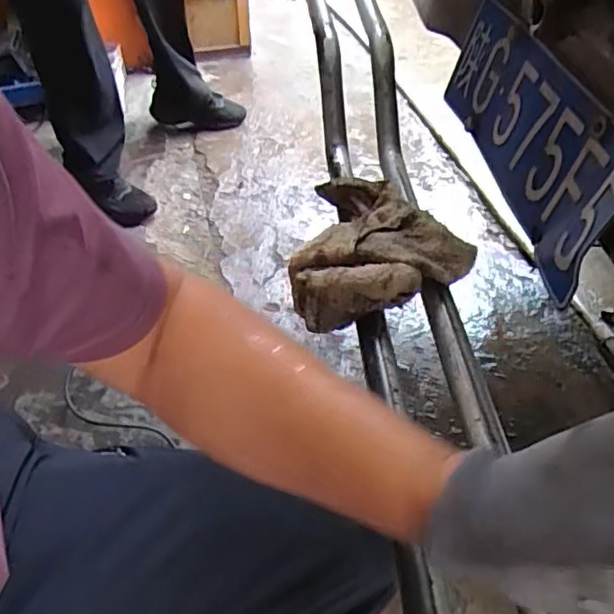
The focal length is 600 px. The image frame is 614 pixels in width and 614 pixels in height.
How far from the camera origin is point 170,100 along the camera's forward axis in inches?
67.85

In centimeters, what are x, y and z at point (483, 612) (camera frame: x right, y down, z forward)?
(22.7, 39.3, 77.2)

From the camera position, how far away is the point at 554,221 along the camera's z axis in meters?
0.549

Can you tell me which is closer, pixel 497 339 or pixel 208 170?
pixel 497 339

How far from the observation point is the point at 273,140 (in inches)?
70.16

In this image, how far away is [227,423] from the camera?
34.7cm

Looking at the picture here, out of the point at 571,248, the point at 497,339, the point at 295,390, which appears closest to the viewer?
the point at 295,390

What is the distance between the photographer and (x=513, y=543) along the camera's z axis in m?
0.224

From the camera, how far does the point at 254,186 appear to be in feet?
5.219

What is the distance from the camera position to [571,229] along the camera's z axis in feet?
1.644

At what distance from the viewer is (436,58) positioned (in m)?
2.449

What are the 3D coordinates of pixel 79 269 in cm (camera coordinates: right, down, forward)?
(-11.7, -1.9, 30.7)

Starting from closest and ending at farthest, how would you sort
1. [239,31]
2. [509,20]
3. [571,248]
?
[571,248], [509,20], [239,31]

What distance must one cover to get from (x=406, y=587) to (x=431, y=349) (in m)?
0.761

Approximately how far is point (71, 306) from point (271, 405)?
117 mm

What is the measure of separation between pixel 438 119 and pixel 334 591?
1.798 m

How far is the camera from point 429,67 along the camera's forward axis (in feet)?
8.225

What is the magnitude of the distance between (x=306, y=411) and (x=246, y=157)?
149.9 cm

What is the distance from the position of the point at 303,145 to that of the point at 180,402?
4.849ft

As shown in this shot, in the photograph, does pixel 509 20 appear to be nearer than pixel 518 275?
Yes

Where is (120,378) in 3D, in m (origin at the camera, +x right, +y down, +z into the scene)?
(-0.121, 0.046, 0.391)

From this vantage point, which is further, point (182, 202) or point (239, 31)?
point (239, 31)

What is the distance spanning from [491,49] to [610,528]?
0.658m
